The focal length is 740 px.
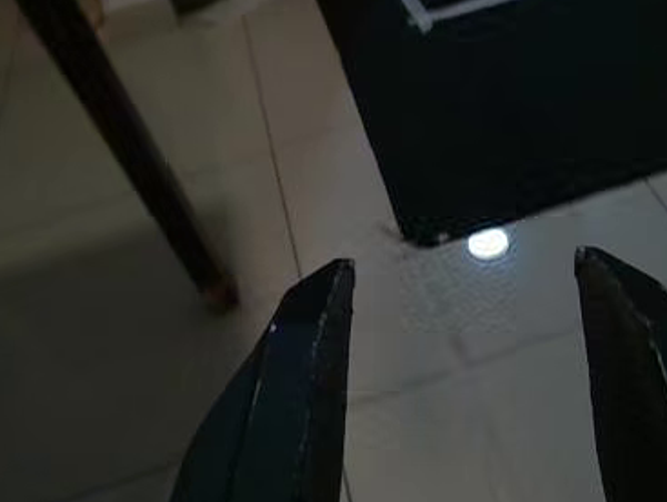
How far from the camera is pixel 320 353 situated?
0.284ft

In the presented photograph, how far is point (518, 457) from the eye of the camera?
2.833 ft

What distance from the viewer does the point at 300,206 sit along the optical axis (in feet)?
4.029

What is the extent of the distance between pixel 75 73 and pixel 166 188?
7.46 inches

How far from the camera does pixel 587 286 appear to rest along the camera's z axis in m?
0.101

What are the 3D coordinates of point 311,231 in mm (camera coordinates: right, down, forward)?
(-32, -31, 1183)

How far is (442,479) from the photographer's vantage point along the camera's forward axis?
2.868 ft

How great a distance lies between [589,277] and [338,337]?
0.036 m

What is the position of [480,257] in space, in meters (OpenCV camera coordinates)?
(0.213, 0.009, 1.061)

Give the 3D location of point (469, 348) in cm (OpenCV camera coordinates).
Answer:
(17.9, 12.6, 97.1)

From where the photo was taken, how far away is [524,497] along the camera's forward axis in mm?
834

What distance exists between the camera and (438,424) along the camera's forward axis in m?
0.917

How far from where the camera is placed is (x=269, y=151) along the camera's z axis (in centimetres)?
134.4

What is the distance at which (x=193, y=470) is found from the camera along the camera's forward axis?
76 mm
